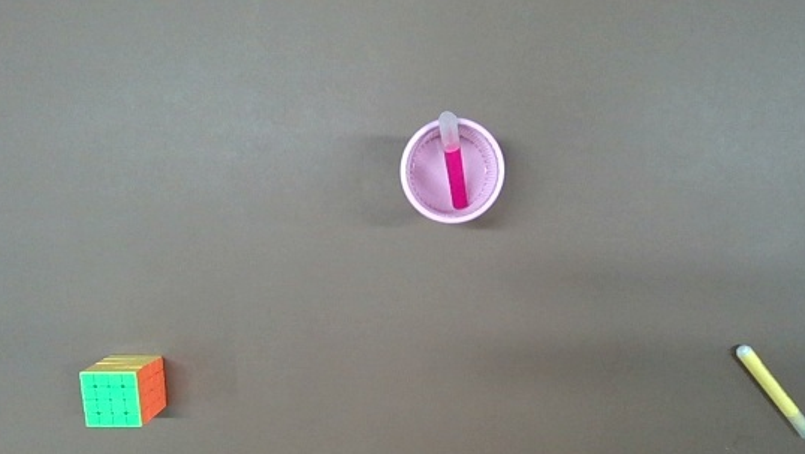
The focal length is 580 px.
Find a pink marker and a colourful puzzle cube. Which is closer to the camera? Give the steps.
Pink marker: pixel (446, 122), depth ≈ 48.7 cm
Colourful puzzle cube: pixel (123, 390), depth ≈ 58.7 cm
Compare the depths: 48.7 < 58.7
Closer to the camera: pink marker
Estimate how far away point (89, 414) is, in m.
0.593
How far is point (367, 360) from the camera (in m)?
0.638
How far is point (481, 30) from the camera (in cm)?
57.5
